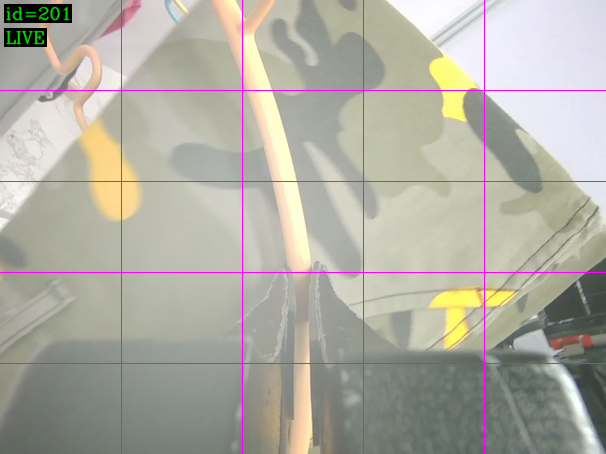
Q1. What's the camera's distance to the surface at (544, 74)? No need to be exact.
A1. 0.85 m

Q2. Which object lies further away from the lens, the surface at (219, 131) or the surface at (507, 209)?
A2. the surface at (507, 209)

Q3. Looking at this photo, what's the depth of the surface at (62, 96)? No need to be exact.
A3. 0.64 m

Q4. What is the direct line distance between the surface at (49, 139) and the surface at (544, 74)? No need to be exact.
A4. 1.02 m

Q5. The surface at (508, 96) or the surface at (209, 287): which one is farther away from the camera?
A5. the surface at (508, 96)

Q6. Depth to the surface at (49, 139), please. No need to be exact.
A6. 0.58 m

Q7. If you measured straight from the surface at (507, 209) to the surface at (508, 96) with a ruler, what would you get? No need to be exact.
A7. 0.87 m

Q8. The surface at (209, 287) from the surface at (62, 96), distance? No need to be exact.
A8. 0.67 m

